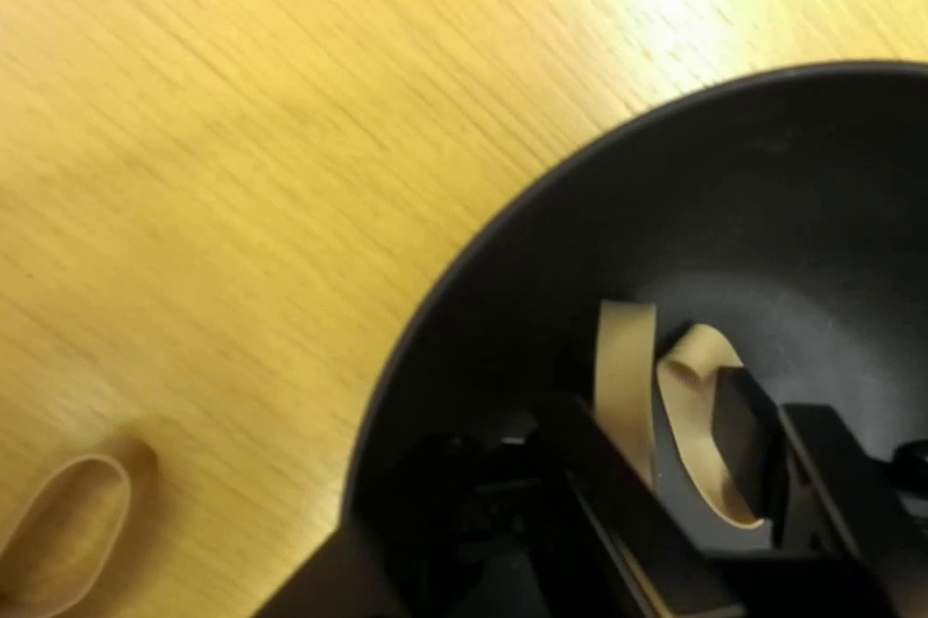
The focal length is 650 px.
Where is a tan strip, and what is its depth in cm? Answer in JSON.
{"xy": [119, 448], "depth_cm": 15.9}
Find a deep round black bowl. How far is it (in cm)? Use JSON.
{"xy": [842, 209], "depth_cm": 14.5}
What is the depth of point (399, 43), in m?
0.151
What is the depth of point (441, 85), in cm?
15.4
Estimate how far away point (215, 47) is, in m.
0.146
